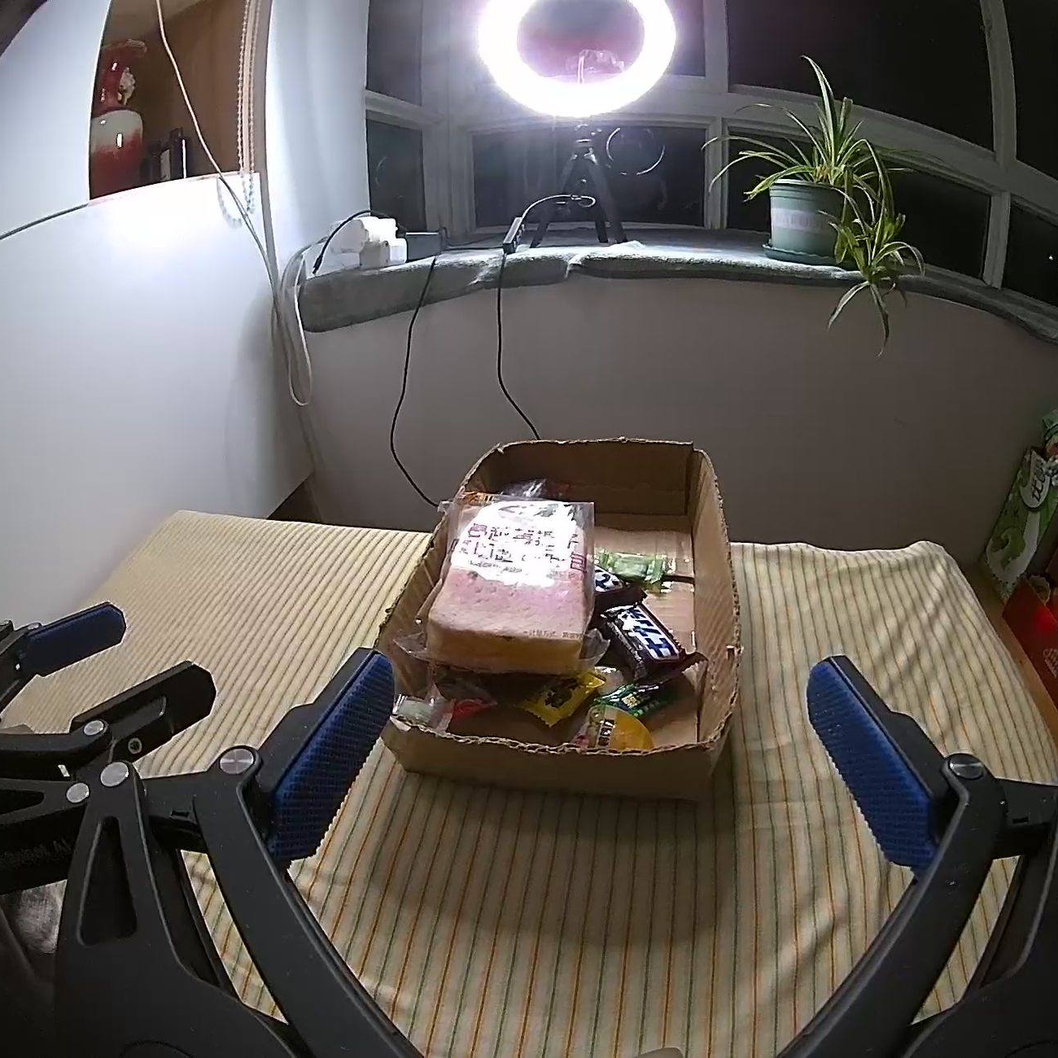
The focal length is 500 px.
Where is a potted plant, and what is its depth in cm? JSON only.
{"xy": [805, 212], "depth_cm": 51.8}
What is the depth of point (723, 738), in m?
0.187
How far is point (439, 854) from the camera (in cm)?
19.2
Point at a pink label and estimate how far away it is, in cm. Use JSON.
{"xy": [512, 593], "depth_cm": 25.7}
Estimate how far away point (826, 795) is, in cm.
20.9
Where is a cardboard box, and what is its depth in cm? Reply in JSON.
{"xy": [717, 521], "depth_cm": 30.7}
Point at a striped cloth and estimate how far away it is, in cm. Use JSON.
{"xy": [594, 895], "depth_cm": 17.6}
